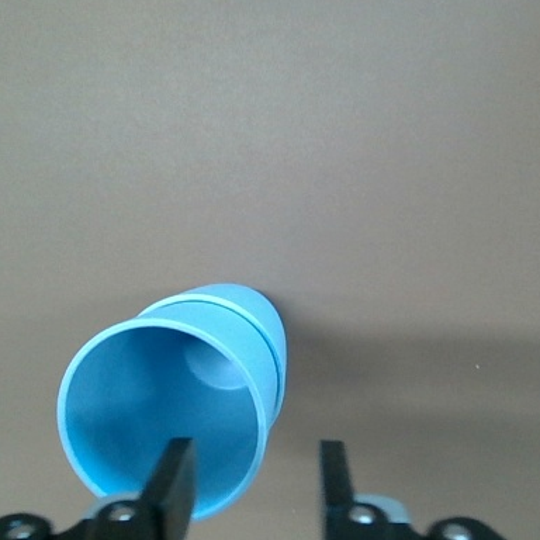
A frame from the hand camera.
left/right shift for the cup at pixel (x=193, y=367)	4.7 centimeters to the left
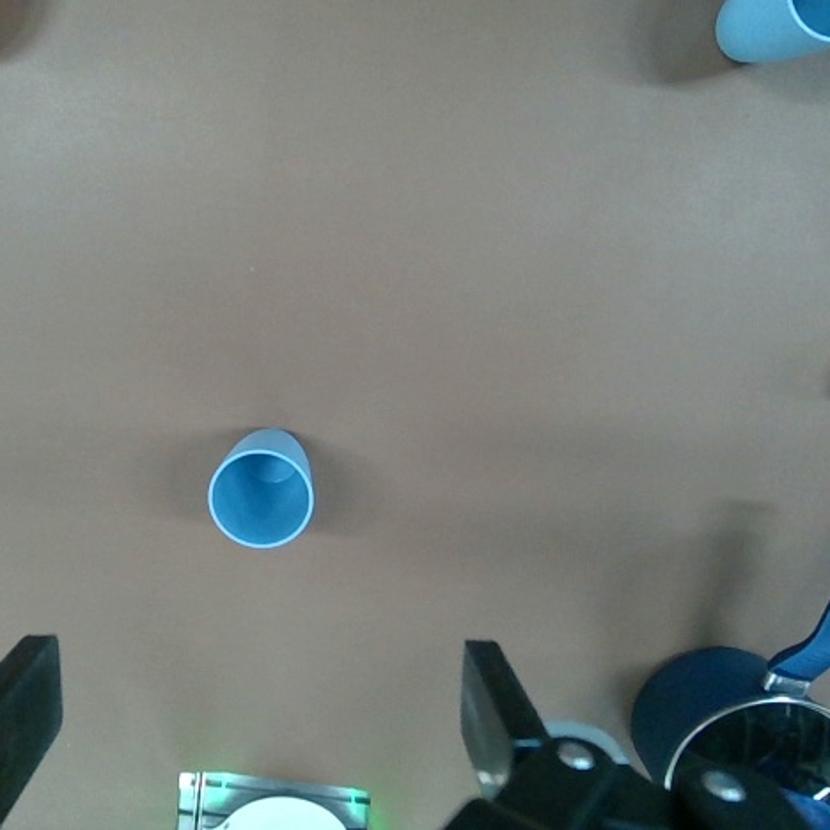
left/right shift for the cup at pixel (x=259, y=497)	3.1 centimeters to the left
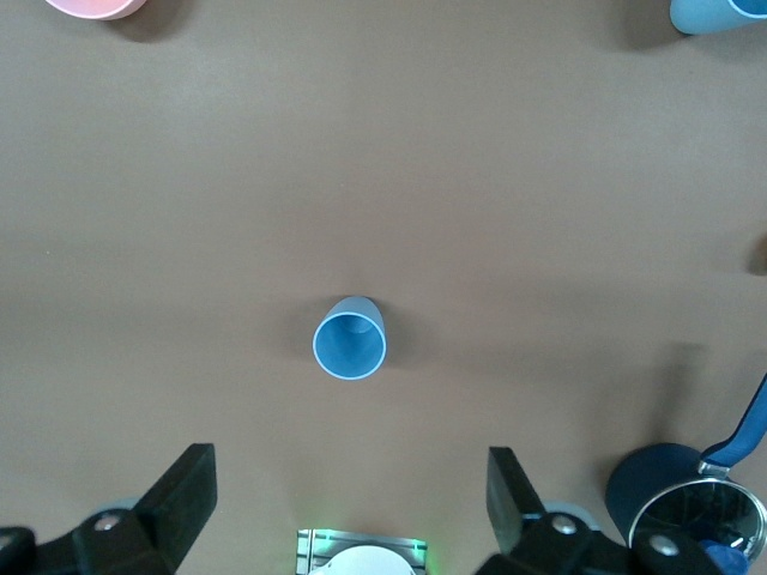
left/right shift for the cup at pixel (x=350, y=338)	3.0 centimeters to the left
